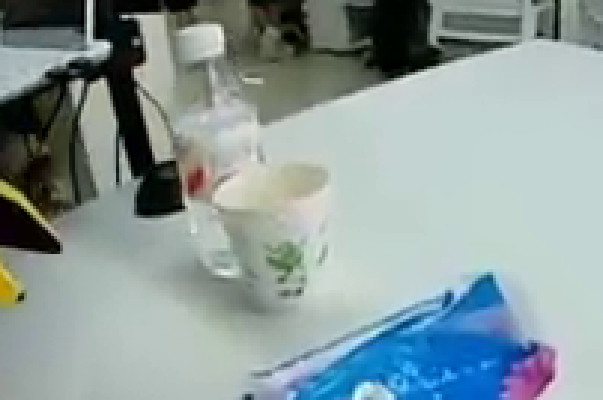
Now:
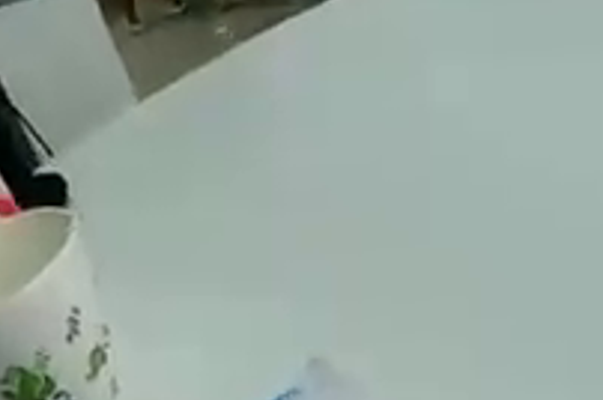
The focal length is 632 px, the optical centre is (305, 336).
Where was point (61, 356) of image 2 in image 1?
[311, 244]
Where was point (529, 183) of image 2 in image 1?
[565, 211]
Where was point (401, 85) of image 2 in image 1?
[477, 143]
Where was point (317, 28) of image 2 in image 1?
[411, 90]
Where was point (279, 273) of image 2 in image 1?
[412, 237]
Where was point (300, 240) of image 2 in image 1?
[422, 222]
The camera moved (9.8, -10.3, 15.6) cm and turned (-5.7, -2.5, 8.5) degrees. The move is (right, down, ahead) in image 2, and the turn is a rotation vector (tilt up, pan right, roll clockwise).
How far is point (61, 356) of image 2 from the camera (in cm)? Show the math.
Same point in image 1: (311, 244)
Lens distortion: too large to triangulate
Estimated depth ≈ 21.7 cm
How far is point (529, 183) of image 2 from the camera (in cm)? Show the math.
Same point in image 1: (565, 211)
Lens distortion: too large to triangulate
Estimated depth ≈ 30.4 cm
